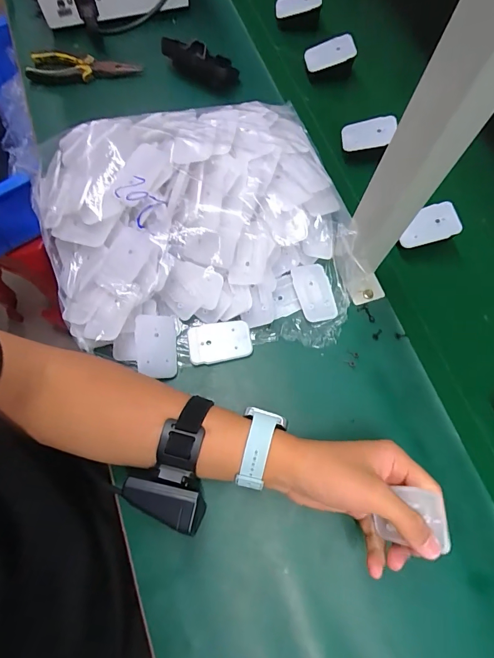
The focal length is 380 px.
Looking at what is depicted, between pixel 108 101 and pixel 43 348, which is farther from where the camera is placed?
pixel 108 101

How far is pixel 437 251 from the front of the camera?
47.4 cm

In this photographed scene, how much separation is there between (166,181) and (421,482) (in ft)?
1.27

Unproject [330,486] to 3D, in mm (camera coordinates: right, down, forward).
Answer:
(66, 125, 300)

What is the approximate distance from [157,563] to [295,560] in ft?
0.42

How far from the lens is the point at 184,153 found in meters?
0.39

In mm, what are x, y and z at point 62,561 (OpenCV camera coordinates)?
(-192, 242, 392)

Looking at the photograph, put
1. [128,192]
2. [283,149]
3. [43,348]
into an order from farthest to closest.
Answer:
[283,149] > [128,192] > [43,348]

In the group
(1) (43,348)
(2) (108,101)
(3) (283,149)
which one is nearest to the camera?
(1) (43,348)

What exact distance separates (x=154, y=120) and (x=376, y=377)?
1.232 ft

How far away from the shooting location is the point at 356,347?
0.42 metres

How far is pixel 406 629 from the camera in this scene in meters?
0.34

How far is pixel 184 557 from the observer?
13.84 inches

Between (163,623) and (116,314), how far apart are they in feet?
0.95

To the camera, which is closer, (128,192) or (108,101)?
(128,192)

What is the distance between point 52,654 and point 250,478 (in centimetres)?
28.5

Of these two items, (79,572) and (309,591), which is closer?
(309,591)

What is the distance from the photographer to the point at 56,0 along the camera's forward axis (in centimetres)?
54.8

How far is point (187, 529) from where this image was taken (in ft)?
0.99

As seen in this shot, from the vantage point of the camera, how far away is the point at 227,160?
0.41 m

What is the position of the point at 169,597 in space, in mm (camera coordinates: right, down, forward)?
(-71, 245, 344)

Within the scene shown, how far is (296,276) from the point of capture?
44.0 cm

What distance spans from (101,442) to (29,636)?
0.21m
